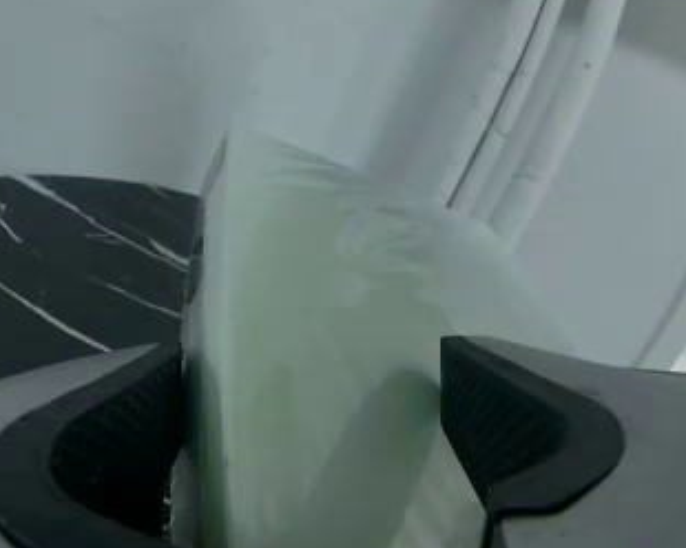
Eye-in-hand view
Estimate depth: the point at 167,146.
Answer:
44.4 cm.
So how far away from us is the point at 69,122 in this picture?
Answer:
30.4 cm.
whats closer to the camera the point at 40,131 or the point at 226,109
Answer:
The point at 40,131.
